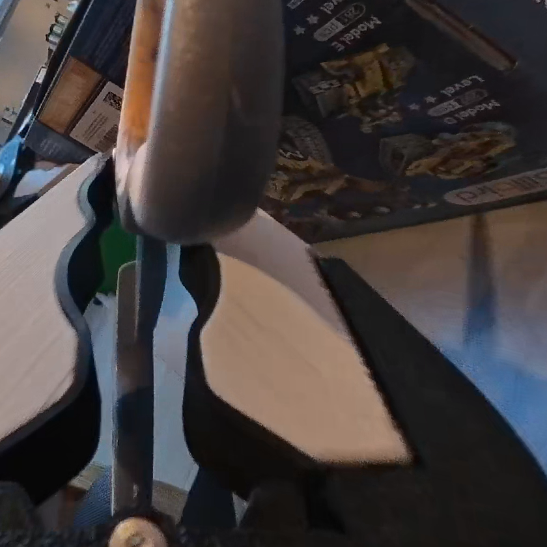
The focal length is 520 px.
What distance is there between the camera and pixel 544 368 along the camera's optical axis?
251 millimetres

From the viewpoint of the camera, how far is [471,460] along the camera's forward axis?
7.5cm

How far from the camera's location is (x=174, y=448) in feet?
1.50

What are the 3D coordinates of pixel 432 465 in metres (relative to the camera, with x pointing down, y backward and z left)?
(0.022, -0.073, -0.017)

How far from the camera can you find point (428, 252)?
0.32m

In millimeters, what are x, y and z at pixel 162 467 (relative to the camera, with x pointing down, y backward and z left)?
(163, -458, 101)

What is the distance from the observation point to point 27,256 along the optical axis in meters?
0.09

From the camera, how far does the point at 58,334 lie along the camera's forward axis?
7.7cm

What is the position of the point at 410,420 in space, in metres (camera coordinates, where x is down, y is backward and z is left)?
(0.018, -0.078, -0.016)

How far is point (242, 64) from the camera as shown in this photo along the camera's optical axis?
0.206 ft

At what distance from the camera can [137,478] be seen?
135 millimetres

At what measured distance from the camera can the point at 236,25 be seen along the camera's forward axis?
0.06 meters
